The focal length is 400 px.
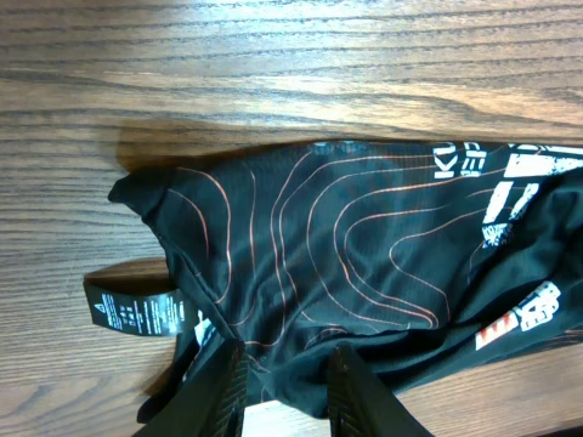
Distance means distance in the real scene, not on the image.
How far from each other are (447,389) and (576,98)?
235 mm

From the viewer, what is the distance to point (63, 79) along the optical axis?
131 mm

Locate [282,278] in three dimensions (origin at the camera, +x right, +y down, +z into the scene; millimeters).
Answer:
(-4, 27, 176)

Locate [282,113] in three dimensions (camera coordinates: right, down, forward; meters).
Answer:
(-0.004, -0.042, 0.156)

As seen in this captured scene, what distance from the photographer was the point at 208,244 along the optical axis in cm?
15.5

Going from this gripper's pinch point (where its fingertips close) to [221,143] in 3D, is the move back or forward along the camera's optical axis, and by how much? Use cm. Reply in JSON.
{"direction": "forward", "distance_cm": 6.2}

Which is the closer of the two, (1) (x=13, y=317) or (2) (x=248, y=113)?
(2) (x=248, y=113)

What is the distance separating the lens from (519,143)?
0.634ft

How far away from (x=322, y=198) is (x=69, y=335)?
14.1 cm

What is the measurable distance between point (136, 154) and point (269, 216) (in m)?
0.057

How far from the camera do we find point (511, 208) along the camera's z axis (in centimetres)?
20.8

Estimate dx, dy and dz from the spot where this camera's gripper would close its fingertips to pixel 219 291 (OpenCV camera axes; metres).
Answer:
(-0.029, -0.003, 0.070)

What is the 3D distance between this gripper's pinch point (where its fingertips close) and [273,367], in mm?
106

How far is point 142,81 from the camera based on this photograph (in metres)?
0.138

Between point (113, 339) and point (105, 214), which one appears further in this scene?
point (113, 339)

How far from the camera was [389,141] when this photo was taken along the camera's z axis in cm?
17.5

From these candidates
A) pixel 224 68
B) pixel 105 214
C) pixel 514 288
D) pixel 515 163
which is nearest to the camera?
pixel 224 68

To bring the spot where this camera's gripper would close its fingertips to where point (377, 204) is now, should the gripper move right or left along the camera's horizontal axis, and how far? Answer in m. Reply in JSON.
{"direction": "right", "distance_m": 0.041}

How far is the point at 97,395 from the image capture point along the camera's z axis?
222 mm

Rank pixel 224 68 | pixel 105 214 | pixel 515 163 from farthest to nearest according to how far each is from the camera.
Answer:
pixel 515 163 → pixel 105 214 → pixel 224 68

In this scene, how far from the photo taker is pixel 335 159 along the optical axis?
0.552ft

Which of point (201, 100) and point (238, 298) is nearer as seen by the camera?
point (201, 100)

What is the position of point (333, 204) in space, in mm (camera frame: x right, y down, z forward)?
(18, -6, 174)

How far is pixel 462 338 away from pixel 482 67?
0.485 ft

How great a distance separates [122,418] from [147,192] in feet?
0.557

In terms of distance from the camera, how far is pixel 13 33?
4.76 inches

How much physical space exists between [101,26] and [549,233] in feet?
0.755
